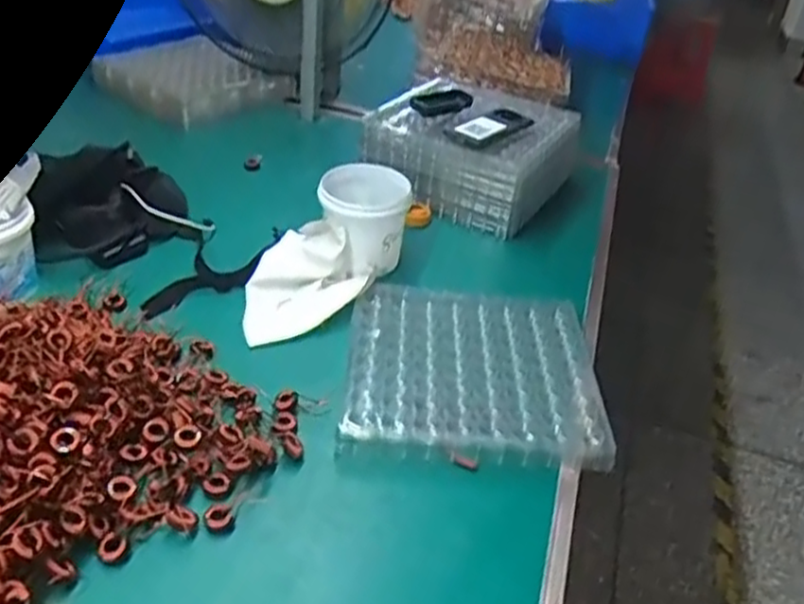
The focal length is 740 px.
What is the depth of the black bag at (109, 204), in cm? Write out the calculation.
Endpoints: (31, 229), (214, 228)
Actual span ≈ 25.7 cm
Apparent span = √((214 − 31)² + (229 − 228)²) = 183 px
Depth = focal length × actual span ÷ apparent span = 740 × 25.7 ÷ 183 = 103.9 cm
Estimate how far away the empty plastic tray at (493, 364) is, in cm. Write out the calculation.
Endpoints: (337, 425), (615, 444)
Actual span ≈ 33.6 cm
Apparent span = √((615 − 337)² + (444 − 425)²) = 279 px
Depth = focal length × actual span ÷ apparent span = 740 × 33.6 ÷ 279 = 89.1 cm
